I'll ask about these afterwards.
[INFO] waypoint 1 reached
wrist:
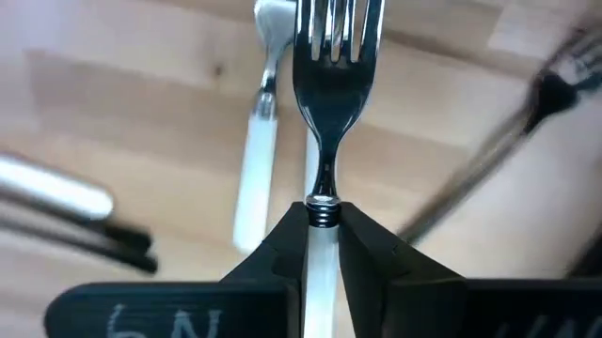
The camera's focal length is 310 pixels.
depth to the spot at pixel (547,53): 12.4cm
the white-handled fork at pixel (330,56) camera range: 8.9cm
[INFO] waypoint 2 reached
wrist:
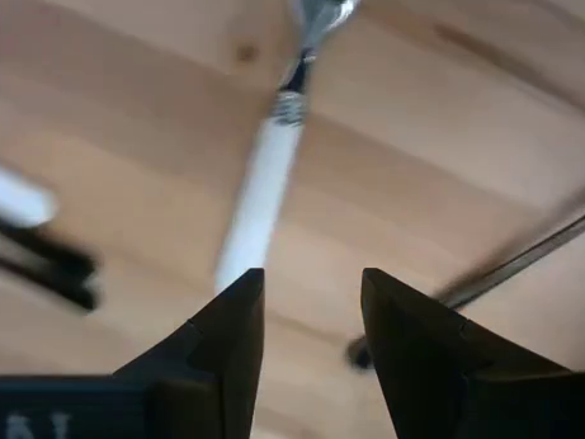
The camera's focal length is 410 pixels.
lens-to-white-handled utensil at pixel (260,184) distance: 15.9cm
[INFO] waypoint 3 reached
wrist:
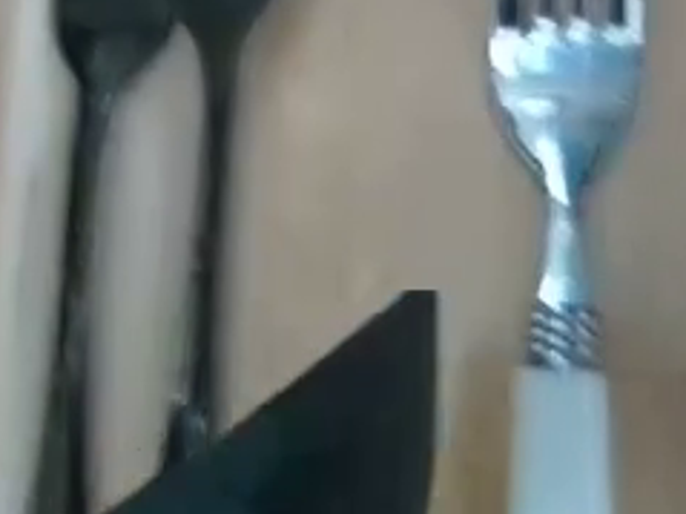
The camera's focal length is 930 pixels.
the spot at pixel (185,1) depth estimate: 15.9cm
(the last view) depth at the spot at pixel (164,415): 15.4cm
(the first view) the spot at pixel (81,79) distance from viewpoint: 15.1cm
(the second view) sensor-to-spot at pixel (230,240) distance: 17.4cm
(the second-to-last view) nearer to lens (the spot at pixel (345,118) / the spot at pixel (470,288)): the spot at pixel (345,118)
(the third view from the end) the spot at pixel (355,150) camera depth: 15.3cm
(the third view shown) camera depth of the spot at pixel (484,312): 14.6cm
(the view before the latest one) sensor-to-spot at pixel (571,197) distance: 15.5cm
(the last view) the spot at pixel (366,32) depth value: 15.5cm
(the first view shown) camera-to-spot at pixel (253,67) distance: 13.9cm
